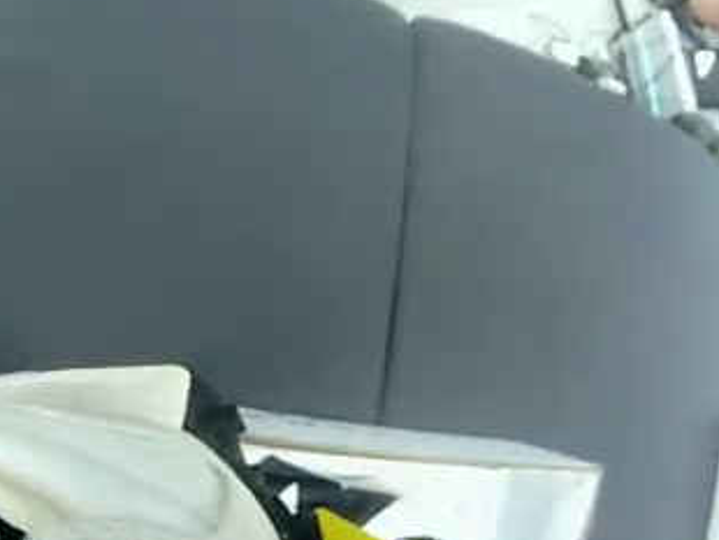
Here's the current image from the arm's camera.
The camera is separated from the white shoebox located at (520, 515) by 32.2cm.
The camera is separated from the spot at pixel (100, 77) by 31.7cm.
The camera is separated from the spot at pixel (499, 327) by 37.8cm.
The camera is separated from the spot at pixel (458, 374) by 36.1cm.
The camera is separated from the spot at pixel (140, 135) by 31.9cm.
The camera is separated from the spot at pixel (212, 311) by 31.5cm.
